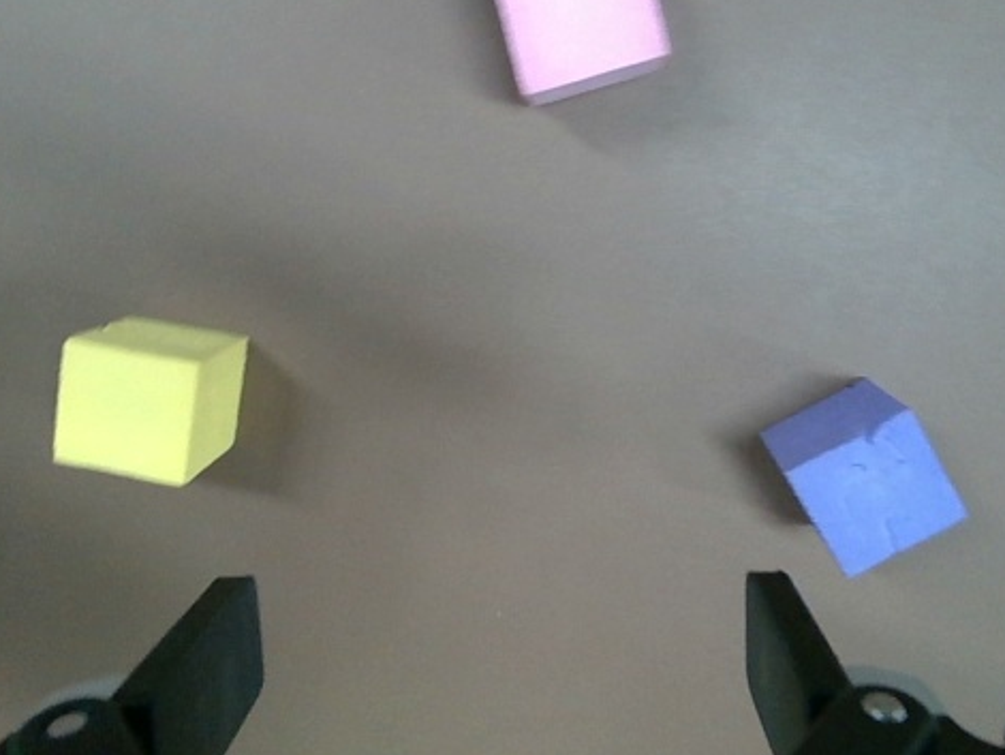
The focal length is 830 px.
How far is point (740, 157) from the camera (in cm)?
41.1
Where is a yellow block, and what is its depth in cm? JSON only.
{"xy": [148, 407], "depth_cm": 36.9}
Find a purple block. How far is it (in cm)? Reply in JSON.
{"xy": [856, 454], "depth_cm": 36.9}
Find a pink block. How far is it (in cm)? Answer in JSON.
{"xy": [580, 9], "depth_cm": 34.6}
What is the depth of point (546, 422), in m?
0.43
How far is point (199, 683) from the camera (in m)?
0.12
